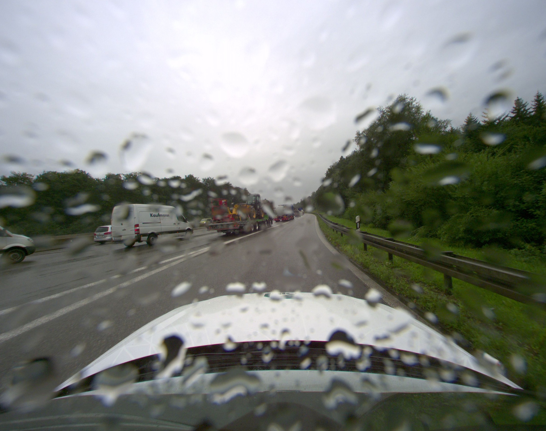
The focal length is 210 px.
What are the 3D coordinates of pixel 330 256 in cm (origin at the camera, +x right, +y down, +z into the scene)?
(199, 140, 723)

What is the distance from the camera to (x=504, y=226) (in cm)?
762

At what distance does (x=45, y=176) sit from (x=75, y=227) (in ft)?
64.4

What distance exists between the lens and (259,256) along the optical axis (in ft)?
24.2

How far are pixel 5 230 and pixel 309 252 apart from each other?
45.8ft

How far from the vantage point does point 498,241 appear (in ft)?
25.6

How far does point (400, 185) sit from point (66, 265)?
52.1ft

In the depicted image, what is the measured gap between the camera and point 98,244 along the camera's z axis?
18221 millimetres

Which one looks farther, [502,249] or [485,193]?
[485,193]

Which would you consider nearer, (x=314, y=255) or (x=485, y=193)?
(x=314, y=255)

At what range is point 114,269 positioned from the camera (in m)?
12.3

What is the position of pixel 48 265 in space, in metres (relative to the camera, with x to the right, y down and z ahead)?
(-8.30, 1.82, 8.06)

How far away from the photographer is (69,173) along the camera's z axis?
78637 millimetres

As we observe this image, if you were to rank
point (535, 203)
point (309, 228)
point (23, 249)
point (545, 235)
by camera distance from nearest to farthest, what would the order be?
point (545, 235), point (535, 203), point (23, 249), point (309, 228)

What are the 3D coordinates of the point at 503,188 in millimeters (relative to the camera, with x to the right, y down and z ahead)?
(9379, -1080, 8254)

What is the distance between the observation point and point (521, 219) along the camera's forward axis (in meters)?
7.41

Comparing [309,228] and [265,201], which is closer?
[309,228]

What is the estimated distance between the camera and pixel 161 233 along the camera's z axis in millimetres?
14287

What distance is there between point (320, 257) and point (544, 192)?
7151mm

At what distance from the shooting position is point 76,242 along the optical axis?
61.7ft

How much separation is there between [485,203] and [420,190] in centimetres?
255

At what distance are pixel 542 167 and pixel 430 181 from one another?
3.46 metres

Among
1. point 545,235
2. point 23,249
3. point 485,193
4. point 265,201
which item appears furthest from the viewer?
point 265,201
